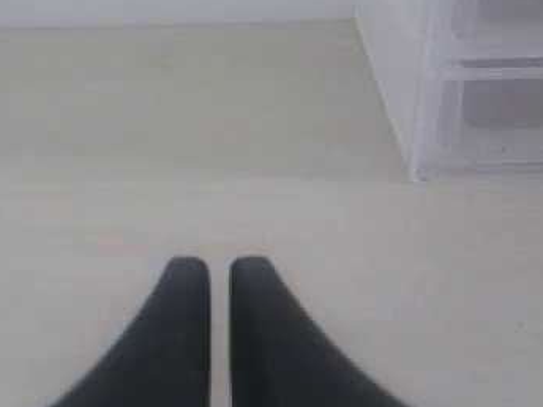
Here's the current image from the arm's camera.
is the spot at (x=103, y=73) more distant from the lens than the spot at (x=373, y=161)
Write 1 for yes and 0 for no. 1
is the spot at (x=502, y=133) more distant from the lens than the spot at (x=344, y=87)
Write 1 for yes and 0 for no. 0
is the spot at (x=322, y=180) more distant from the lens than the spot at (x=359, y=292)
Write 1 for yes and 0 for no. 1
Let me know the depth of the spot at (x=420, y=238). 17.0 inches, roughly.
